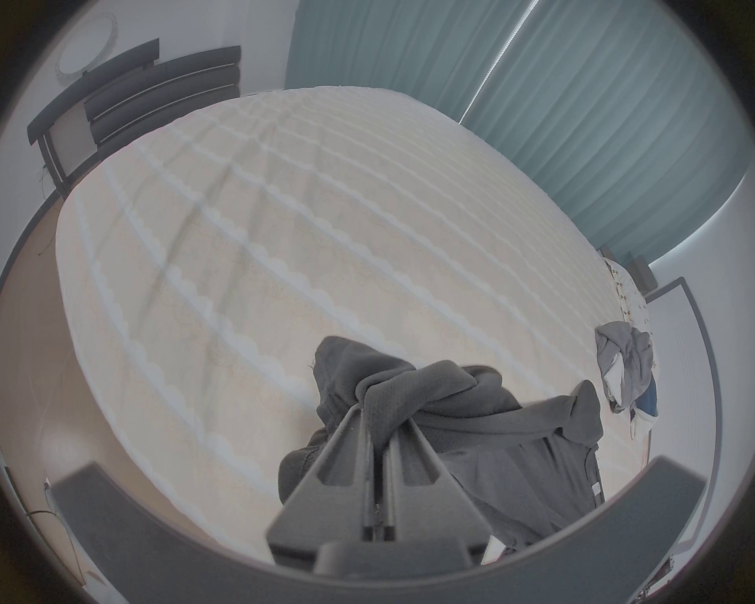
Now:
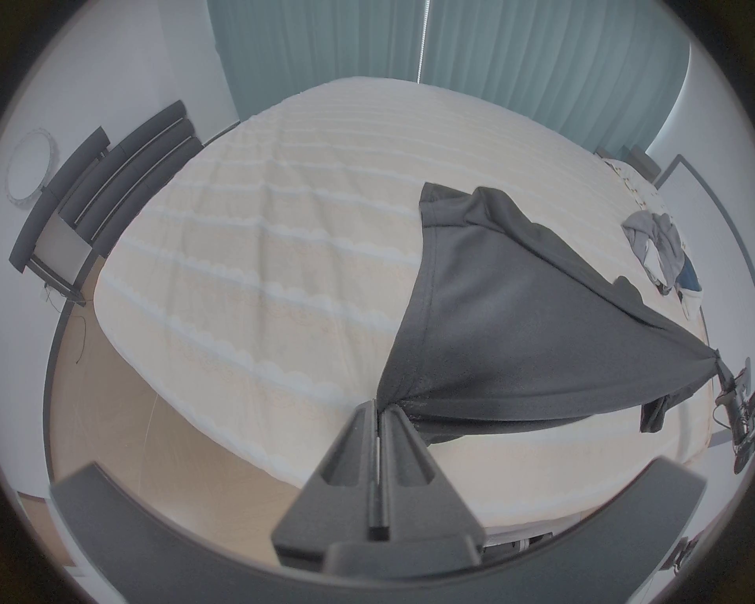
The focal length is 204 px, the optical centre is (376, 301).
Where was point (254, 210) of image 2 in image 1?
[205, 185]
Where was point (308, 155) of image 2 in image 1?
[291, 147]
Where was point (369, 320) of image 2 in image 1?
[235, 345]
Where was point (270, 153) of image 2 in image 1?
[261, 132]
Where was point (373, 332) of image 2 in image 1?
[233, 360]
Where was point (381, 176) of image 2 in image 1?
[343, 194]
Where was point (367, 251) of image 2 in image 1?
[273, 270]
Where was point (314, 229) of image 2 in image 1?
[240, 226]
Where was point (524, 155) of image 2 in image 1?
[520, 227]
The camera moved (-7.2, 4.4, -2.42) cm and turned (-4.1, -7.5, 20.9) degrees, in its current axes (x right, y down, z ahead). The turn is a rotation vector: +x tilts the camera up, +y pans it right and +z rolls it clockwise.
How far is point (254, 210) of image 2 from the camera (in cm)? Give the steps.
Same point in image 1: (205, 185)
Lens distortion: too large to triangulate
Estimated depth ≈ 24.0 cm
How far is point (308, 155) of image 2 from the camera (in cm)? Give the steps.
Same point in image 1: (291, 147)
Lens distortion: too large to triangulate
Estimated depth ≈ 30.4 cm
